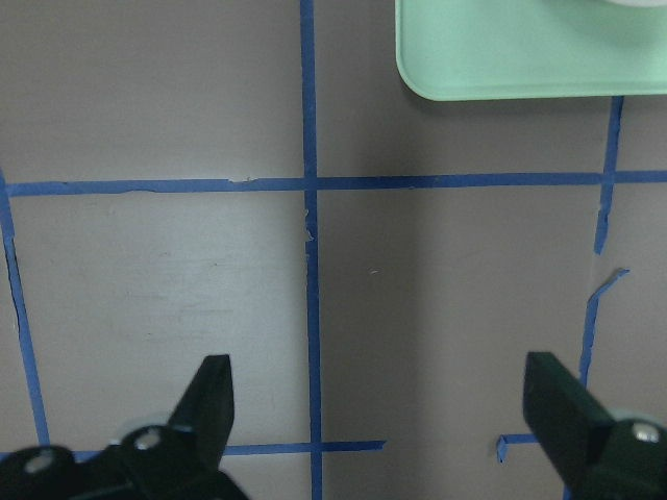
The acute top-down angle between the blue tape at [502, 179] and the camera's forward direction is 87°.
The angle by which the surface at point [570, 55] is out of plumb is 87°.
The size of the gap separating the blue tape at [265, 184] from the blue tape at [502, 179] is 10 millimeters.
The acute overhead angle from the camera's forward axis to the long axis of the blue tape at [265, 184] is 86°.
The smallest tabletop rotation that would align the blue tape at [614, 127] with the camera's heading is 4°.
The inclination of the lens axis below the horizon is 76°.
